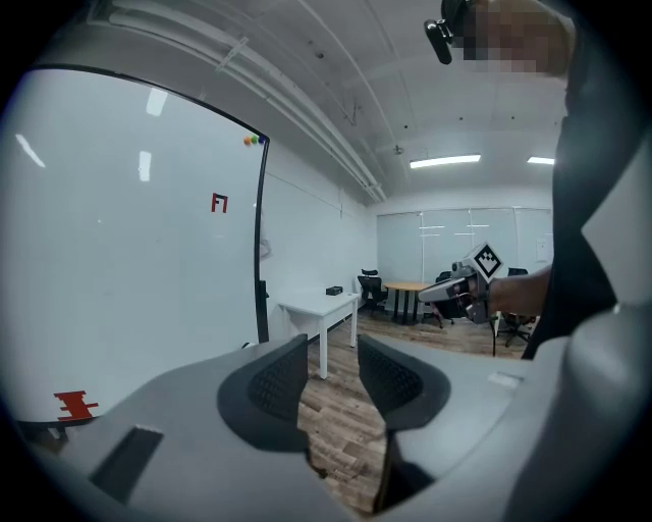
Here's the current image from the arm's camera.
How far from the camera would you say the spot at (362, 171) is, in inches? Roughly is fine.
103
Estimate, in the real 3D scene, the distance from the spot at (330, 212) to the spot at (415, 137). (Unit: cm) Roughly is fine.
236
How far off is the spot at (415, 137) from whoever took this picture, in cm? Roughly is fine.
233
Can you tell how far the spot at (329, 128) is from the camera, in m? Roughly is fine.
1.51
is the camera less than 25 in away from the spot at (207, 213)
yes
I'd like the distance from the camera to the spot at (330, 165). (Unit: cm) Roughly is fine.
260
